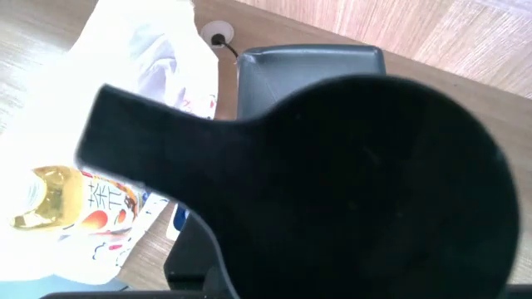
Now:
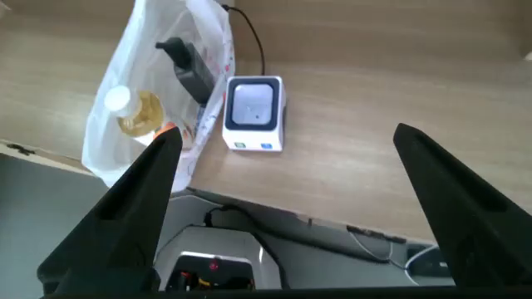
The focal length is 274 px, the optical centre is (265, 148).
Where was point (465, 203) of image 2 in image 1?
on the gripper
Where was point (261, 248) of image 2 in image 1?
out of view
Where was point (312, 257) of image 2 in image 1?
out of view
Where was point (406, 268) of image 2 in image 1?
out of view
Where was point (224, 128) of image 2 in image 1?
[171, 227]
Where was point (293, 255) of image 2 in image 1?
out of view
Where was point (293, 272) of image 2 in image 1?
out of view
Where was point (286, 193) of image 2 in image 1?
out of view
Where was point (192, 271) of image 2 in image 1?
out of view
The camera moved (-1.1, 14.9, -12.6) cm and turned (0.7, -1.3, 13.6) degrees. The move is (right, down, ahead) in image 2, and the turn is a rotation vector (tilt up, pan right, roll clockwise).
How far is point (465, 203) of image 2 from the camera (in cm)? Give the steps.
Match in image 1: it moves with the camera, so can't triangulate
Depth ~ 7.8 cm
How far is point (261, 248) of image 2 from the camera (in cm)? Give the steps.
Match in image 1: out of view, so can't triangulate
Depth ~ 91.6 cm
